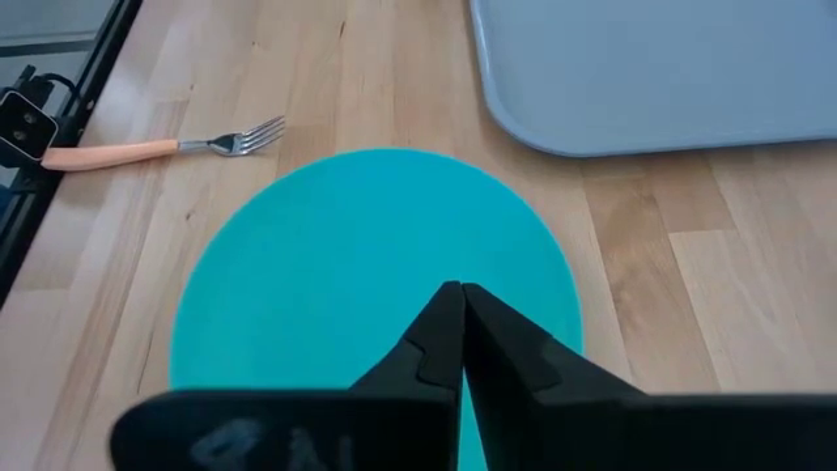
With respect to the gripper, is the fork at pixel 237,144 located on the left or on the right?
Left.
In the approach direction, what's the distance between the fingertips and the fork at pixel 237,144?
26.0 cm.
